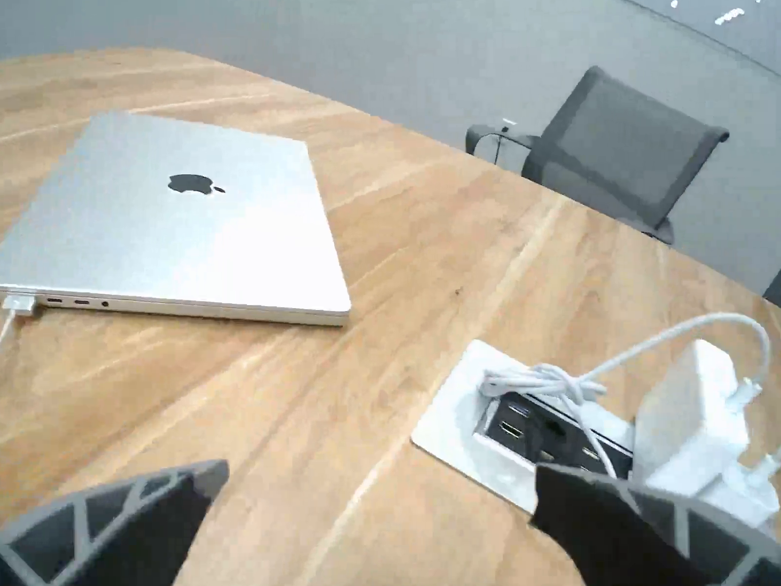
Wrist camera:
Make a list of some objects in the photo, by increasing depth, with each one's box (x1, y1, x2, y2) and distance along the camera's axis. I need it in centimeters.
- white power adapter: [698, 461, 780, 535]; 23.0 cm
- white power adapter: [630, 339, 757, 496]; 23.8 cm
- white charging cable: [479, 312, 771, 478]; 25.2 cm
- table power socket: [476, 391, 632, 478]; 29.0 cm
- gray mesh chair: [466, 67, 729, 245]; 122.5 cm

